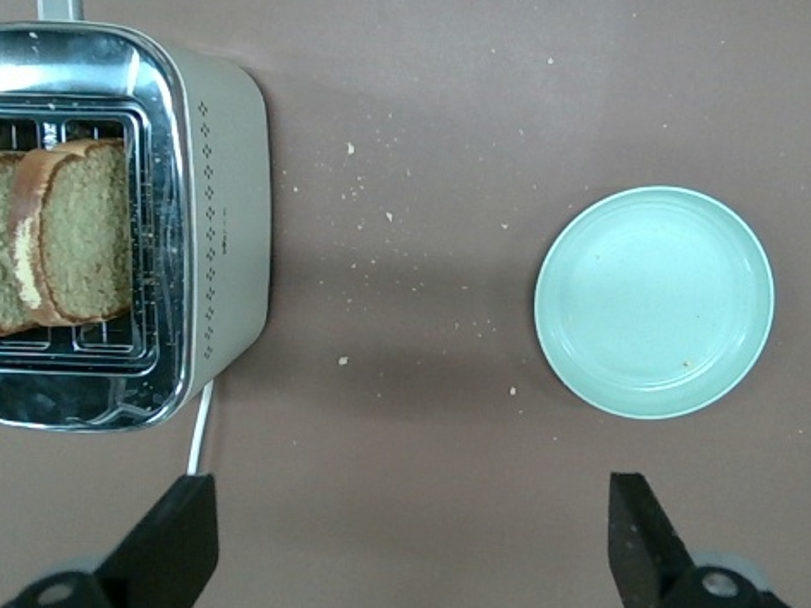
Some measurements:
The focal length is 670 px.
Prompt: pointing at the slice at (71, 212): required horizontal and vertical move
Roughly is fine. Spell it out.
Response: Twenty centimetres left / six centimetres up.

Prompt: to reach the toaster do the jaws go right? Return a boolean.
Response: False

Prompt: Sideways, where's the blue plate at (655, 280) compared to the fingertips? Roughly is fine. Spell it out.
Response: Eighteen centimetres right.

